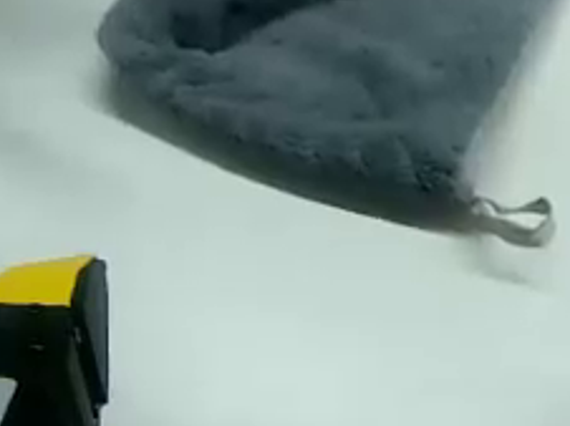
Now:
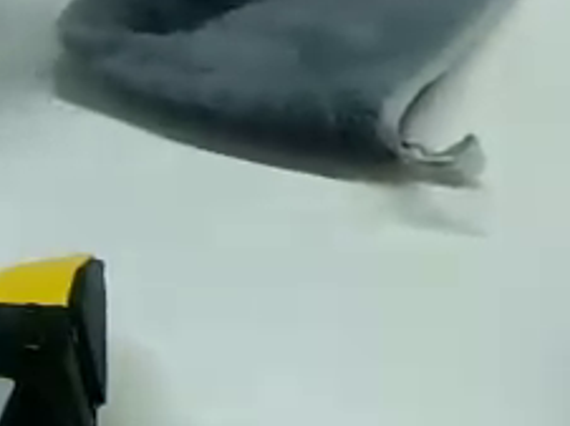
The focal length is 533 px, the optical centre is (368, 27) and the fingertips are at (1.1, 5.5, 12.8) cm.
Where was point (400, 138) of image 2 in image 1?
[474, 193]
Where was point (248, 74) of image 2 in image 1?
[307, 106]
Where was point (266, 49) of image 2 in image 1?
[320, 77]
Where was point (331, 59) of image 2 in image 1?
[392, 95]
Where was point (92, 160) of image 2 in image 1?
[147, 185]
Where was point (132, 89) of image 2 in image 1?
[189, 115]
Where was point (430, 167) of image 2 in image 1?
[504, 226]
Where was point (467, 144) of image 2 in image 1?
[541, 208]
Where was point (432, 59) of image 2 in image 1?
[495, 102]
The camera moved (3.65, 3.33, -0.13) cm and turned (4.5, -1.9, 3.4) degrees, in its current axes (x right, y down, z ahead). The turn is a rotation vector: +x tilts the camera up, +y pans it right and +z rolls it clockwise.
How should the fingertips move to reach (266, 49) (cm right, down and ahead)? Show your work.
Same point in image 1: (320, 77)
Lens distortion: small
Corrected for the turn = (320, 77) rotated by (-4.5, 1.9, -3.4) degrees = (342, 122)
Shift in x = 342 − 266 = 76 px
Pixels from centre = 342 − 368 = -26 px
Depth = (focal length × move right − pixels from centre × move ahead) / shift = (533 × 3.65 − (-26) × (-0.13)) / 76 = (1945.45 − 3.38) / 76 = 1942.07 / 76 = 25.6 cm
Right of the camera = (x − centre x) × depth / focal length = (266 − 368) × 25.6 / 533 = -4.9 cm
Down from the camera = (y − centre y) × depth / focal length = (49 − 27) × 25.6 / 533 = 1.1 cm
Offset = (right, down, depth) − fingertips = (-4.9, 1.1, 25.6) − (1.1, 5.5, 12.8) = (-6.0, -4.4, 12.8) cm
Between the fingers? no
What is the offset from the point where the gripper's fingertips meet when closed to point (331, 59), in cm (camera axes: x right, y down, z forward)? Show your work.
Same point in image 1: (392, 95)
Lens distortion: small
Corrected for the turn = (392, 95) rotated by (-4.5, 1.9, -3.4) degrees = (415, 136)
Shift in x = 415 − 331 = 84 px
Pixels from centre = 415 − 368 = 47 px
Depth = (focal length × move right − pixels from centre × move ahead) / shift = (533 × 3.65 − 47 × (-0.13)) / 84 = (1945.45 − (-6.11)) / 84 = 1951.56 / 84 = 23.2 cm
Right of the camera = (x − centre x) × depth / focal length = (331 − 368) × 23.2 / 533 = -1.6 cm
Down from the camera = (y − centre y) × depth / focal length = (59 − 27) × 23.2 / 533 = 1.4 cm
Offset = (right, down, depth) − fingertips = (-1.6, 1.4, 23.2) − (1.1, 5.5, 12.8) = (-2.7, -4.1, 10.4) cm
Between the fingers? no
